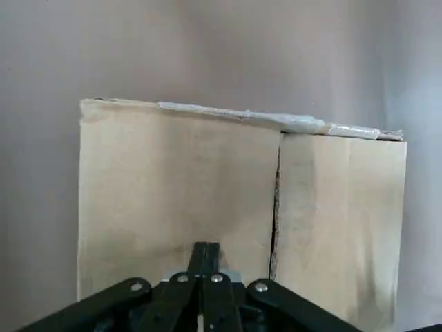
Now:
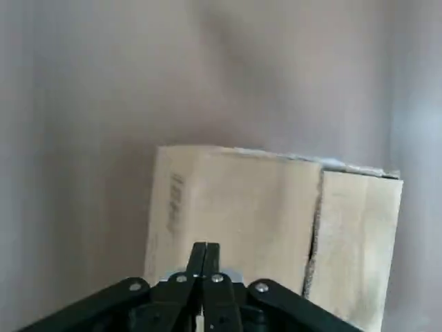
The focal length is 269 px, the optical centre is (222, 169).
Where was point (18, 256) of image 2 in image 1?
out of view
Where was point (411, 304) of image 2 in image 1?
[424, 292]
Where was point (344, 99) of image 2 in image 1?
[325, 59]
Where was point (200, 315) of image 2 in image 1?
moved
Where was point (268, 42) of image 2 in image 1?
out of view
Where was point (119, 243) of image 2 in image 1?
[54, 252]
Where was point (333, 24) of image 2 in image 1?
out of view
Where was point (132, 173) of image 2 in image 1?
[62, 162]
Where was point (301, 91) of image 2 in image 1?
[272, 52]
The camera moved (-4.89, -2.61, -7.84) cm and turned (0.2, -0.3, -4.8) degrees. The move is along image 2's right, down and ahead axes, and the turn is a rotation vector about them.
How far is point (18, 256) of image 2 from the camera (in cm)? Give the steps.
In image 1: out of view, so can't triangulate
Depth ≈ 33.6 cm
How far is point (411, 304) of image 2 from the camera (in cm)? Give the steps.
In image 1: (424, 292)
Lens distortion: small
Corrected for the turn = (424, 292) rotated by (-0.2, 0.3, 4.8) degrees = (415, 310)
Parallax in y = 310 − 304 = 6 px, too small to triangulate
Depth ≈ 62.3 cm
